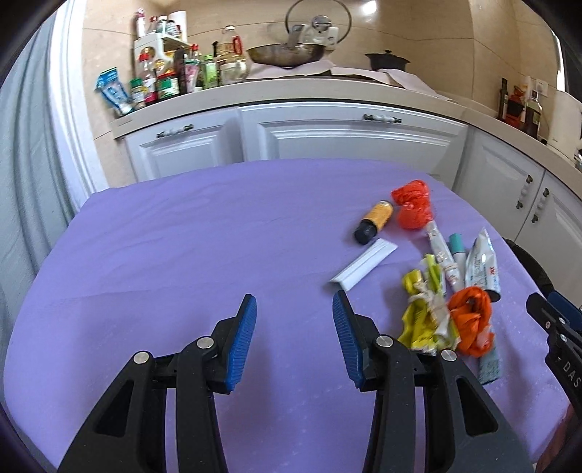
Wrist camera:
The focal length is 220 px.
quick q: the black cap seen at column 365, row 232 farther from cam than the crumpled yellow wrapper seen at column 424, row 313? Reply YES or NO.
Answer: YES.
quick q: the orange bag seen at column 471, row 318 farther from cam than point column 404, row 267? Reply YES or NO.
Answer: NO.
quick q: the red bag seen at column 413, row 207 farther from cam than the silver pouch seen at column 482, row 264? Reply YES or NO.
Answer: YES.
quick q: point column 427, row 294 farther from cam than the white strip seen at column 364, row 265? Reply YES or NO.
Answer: NO.
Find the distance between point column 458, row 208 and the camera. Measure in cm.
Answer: 28.5
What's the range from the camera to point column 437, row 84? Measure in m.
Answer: 0.714
